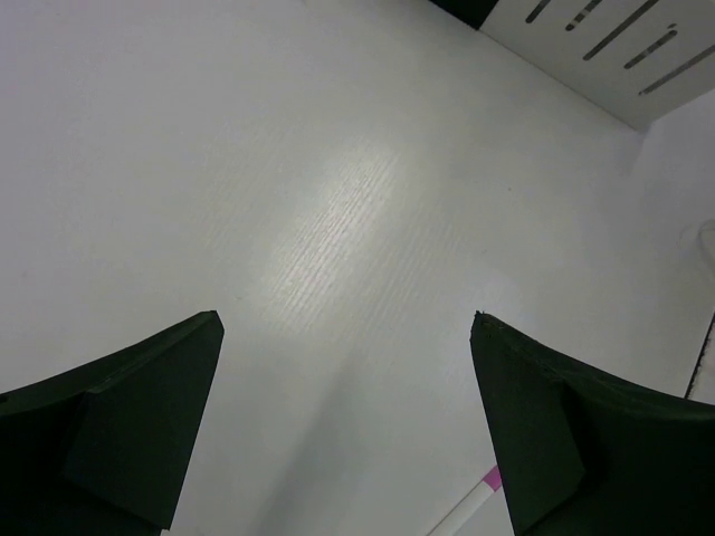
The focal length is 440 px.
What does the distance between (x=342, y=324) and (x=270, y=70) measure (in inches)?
8.62

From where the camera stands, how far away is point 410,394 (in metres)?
0.346

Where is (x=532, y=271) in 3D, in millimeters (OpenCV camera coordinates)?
(150, 3, 385)

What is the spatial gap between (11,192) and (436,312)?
0.329 m

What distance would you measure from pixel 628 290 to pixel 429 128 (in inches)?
9.31

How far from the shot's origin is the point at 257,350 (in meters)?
0.328

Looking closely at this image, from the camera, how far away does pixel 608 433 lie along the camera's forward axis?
67 millimetres

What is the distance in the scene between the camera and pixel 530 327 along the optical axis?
0.376m

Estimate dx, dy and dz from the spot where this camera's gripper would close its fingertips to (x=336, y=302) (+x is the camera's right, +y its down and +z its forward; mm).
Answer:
(-13, 8, 196)

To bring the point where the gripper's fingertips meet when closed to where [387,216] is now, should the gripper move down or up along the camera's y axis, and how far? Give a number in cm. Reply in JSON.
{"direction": "up", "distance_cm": 6.2}

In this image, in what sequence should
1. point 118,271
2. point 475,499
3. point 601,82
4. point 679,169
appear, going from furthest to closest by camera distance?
point 679,169 → point 601,82 → point 475,499 → point 118,271

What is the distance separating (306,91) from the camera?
368 millimetres

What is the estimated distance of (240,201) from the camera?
13.49 inches

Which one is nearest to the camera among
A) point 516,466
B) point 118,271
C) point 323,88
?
point 516,466

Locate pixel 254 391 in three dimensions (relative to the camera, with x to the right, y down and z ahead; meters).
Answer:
(-0.080, 0.091, 0.323)

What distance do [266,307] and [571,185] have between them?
29.8 cm

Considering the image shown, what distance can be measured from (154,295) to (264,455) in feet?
0.464

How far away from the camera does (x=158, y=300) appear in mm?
319

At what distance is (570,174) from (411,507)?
0.323 meters

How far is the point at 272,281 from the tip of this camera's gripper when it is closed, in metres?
0.199

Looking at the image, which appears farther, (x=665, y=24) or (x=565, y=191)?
(x=565, y=191)

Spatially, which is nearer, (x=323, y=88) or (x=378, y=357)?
(x=378, y=357)

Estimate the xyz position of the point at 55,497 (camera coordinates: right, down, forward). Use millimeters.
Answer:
(-50, 38, 71)

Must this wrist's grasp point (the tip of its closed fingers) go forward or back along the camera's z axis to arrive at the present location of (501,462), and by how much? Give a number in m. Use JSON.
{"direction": "back", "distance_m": 0.030}

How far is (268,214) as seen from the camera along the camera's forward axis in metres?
0.345

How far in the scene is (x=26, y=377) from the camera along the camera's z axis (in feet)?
0.967

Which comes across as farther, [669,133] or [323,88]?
[669,133]
